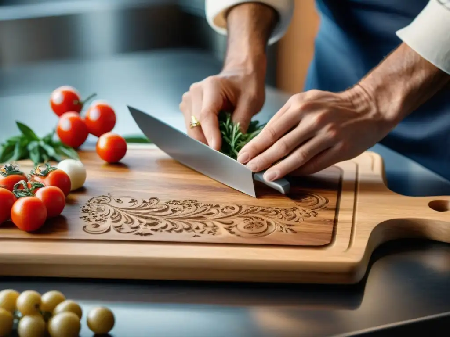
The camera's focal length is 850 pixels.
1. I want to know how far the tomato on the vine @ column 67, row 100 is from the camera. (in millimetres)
approx. 1249 millimetres
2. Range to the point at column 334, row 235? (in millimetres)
approx. 914 millimetres
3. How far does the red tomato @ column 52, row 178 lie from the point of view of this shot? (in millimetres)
approx. 983 millimetres
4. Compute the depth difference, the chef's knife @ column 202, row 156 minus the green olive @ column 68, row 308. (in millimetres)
approx. 308 millimetres
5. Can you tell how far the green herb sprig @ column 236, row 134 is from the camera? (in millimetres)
approx. 1059 millimetres
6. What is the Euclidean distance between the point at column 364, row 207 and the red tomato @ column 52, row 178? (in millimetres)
approx. 362 millimetres
